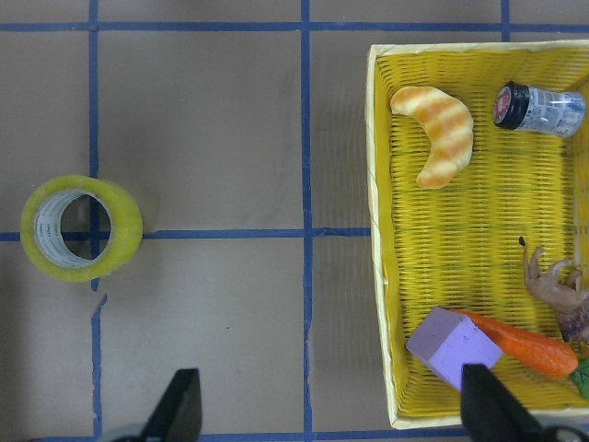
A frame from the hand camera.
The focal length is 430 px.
[request] Along the approach direction, how far is the tape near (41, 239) past the fingertips? Roughly is fine.
[reply] About 286mm along the axis.
[request] how far left-right is the tape relative to the hand
Roughly is fine.
[reply] Looks like 281mm left.
